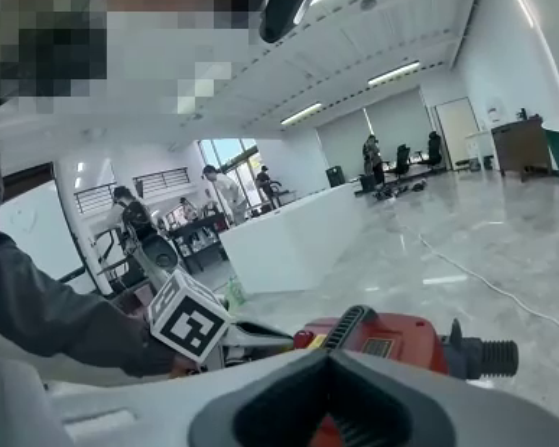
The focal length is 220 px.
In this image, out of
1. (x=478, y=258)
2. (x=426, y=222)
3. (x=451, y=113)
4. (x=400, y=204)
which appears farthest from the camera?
(x=451, y=113)

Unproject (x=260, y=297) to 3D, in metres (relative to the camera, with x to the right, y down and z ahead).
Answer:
(-0.163, 0.590, 1.703)

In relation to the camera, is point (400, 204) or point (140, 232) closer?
point (140, 232)

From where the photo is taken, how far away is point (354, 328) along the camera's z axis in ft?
0.804

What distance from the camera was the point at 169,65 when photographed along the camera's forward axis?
8.469 ft

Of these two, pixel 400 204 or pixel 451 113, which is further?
pixel 451 113

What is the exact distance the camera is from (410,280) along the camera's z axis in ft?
3.349

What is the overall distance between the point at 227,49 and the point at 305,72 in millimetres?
1825

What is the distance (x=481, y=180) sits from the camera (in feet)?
8.104

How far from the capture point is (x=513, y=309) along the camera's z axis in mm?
477

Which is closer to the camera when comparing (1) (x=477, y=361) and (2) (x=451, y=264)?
(1) (x=477, y=361)

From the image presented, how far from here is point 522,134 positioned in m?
1.558

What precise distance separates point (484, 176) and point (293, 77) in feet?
13.243

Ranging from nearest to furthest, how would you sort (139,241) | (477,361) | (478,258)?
(477,361), (478,258), (139,241)

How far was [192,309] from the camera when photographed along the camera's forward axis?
22.3 centimetres

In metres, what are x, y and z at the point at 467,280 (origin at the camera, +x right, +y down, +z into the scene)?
(0.891, 0.268, 0.774)

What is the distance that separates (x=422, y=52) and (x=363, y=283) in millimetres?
5547

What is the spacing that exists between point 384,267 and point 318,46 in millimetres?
3788

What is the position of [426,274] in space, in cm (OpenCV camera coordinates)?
(80.4, 28.0, 99.6)

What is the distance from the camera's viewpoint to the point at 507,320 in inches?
17.96

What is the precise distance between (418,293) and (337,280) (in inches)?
24.40

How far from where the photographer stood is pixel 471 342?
0.185m

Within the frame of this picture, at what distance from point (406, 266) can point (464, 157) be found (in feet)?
17.524
